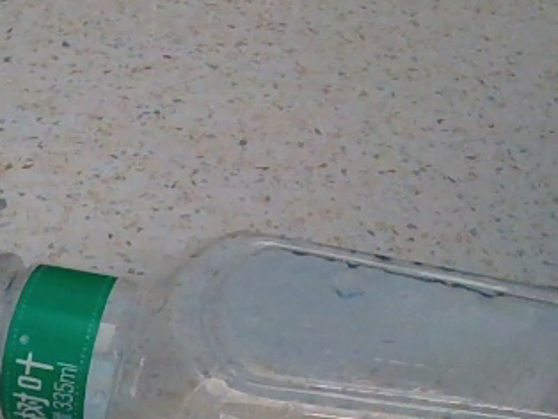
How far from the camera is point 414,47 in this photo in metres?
0.358

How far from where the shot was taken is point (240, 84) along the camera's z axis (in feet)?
1.006

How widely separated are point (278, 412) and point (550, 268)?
6.20 inches

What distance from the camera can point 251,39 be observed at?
1.103ft

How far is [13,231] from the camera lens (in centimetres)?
22.0

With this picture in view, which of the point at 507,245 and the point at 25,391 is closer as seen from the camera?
the point at 25,391

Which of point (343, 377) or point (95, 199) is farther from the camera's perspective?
point (95, 199)

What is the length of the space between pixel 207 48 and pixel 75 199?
0.387 feet

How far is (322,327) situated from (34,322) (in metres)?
0.060

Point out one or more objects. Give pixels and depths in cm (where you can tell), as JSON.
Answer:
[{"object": "table", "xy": [406, 59], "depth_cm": 34.8}, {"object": "green-band bottle", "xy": [334, 379]}]

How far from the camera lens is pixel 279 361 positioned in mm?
136

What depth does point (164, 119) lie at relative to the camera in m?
0.279

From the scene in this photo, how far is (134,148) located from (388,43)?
154 mm

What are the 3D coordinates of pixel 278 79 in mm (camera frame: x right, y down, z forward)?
(-1, -57, 315)

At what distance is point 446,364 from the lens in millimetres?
141

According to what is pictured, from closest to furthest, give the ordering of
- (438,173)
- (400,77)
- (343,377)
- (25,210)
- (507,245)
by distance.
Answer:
(343,377), (25,210), (507,245), (438,173), (400,77)

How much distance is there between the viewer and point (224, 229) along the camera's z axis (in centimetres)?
23.8

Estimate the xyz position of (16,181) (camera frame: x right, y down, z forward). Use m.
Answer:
(-0.091, -0.010, 0.237)
